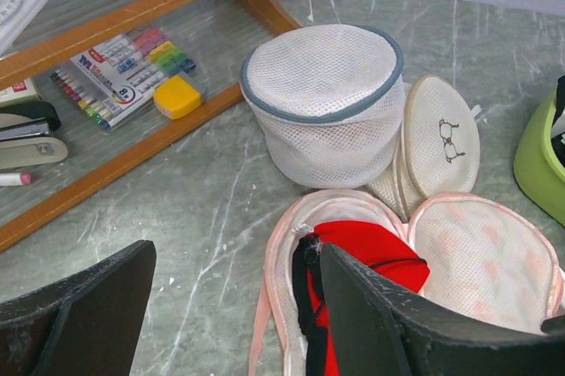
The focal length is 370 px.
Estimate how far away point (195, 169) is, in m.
0.437
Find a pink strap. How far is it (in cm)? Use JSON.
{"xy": [265, 305], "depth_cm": 39.1}
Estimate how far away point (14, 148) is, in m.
0.370
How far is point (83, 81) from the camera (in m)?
0.419
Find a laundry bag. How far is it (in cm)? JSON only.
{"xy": [322, 85], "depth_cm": 37.2}
